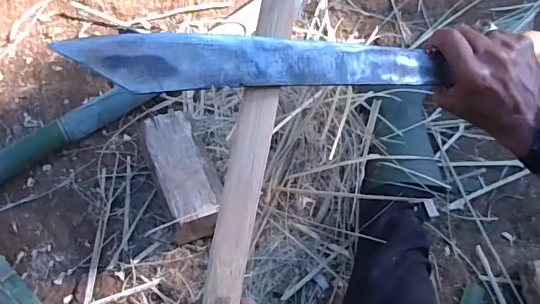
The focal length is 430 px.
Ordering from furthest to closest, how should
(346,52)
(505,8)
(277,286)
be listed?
(505,8) > (277,286) > (346,52)

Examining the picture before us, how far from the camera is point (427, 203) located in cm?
96.7

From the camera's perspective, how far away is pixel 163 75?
1.000 ft

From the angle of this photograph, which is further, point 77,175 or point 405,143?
point 77,175

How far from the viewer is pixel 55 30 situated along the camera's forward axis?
135.0cm

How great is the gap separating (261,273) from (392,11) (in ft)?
2.748

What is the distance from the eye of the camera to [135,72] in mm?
299

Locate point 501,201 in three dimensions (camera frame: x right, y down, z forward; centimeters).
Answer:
(52.1, 11.2, 95.7)

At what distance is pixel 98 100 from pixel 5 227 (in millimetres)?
366

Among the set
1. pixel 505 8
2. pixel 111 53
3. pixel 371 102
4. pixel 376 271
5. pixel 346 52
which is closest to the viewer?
pixel 111 53

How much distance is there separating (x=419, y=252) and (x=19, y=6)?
138.2cm

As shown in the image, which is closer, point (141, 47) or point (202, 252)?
point (141, 47)

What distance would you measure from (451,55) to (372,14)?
0.957 m

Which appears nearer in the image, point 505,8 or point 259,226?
point 259,226

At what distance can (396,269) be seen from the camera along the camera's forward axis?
0.690 meters

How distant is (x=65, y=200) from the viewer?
1052mm

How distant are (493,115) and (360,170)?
529 mm

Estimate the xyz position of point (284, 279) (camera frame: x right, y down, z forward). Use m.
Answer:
(0.030, 0.265, 0.889)

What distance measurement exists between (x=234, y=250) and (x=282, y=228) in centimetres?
59.9

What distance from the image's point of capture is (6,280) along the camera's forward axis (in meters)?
0.889

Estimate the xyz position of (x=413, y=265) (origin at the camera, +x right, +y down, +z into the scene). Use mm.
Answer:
(236, 186, 698)

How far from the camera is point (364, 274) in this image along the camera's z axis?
0.698 metres

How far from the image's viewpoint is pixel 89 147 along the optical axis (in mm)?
1117
